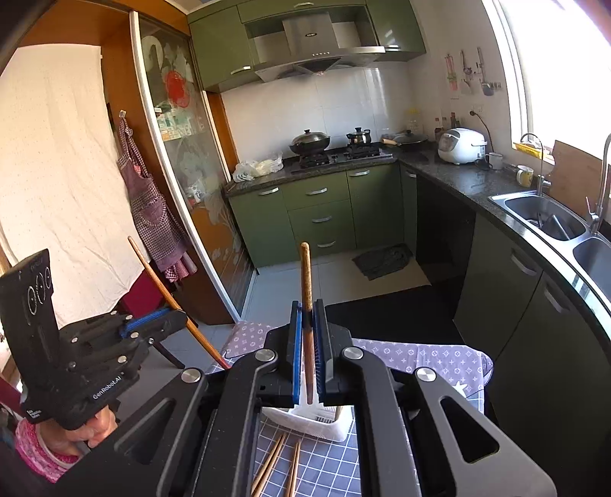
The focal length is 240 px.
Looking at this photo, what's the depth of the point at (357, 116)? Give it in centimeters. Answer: 179.2 cm
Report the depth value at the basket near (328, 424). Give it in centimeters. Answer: 21.5 cm
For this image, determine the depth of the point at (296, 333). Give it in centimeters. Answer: 9.5 cm
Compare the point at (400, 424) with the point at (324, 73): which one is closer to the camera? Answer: The point at (400, 424)
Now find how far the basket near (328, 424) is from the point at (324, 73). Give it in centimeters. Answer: 222.5 cm
